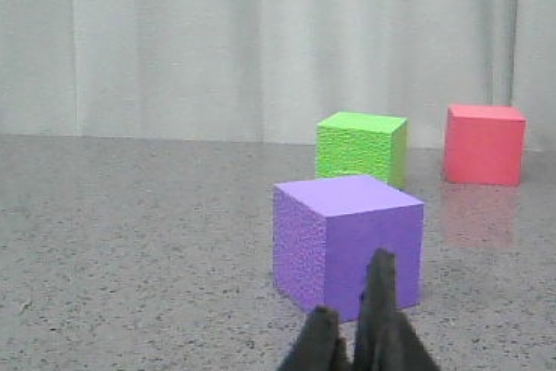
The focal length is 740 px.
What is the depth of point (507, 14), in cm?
75.2
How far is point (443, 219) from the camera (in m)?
0.55
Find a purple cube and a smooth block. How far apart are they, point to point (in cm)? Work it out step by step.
Purple cube: at (330, 222), depth: about 35.9 cm
Smooth block: at (485, 134), depth: about 63.4 cm
Offset across the image: about 13.7 cm
Depth offset = 63.4 - 35.9 = 27.5 cm
Straight-line distance = sqrt(offset across the image^2 + depth offset^2) = sqrt(13.7^2 + 27.5^2) = 30.7 cm
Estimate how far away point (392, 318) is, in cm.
10.5
